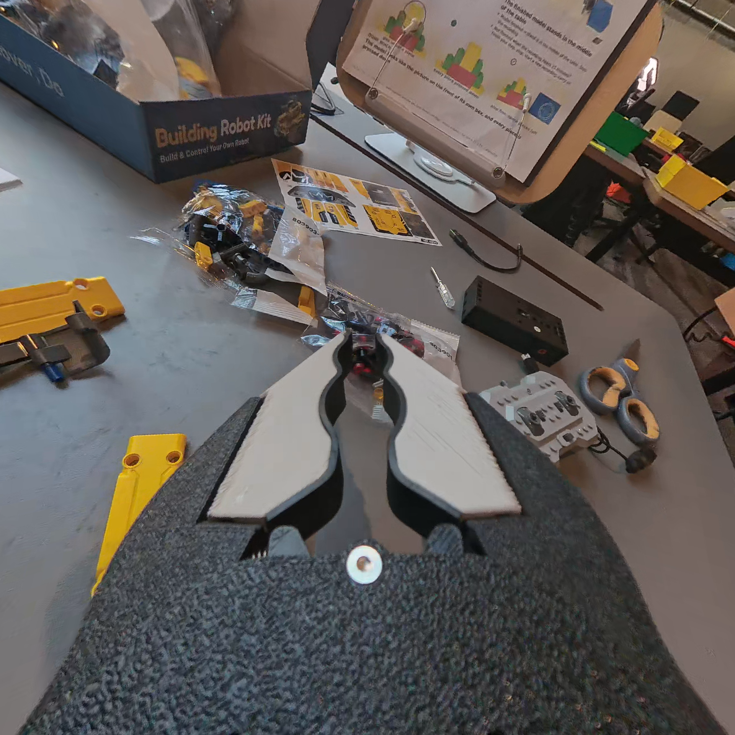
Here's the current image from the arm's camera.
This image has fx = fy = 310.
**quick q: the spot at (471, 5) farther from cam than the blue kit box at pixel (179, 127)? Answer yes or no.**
Yes.

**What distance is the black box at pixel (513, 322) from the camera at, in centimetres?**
Approximately 29.4 centimetres.

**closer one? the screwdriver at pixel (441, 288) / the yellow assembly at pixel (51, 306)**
The yellow assembly.

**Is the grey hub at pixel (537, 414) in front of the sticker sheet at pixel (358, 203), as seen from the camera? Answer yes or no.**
Yes.

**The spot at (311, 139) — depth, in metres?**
Approximately 0.437 metres.

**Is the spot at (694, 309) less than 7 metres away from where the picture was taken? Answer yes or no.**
Yes.

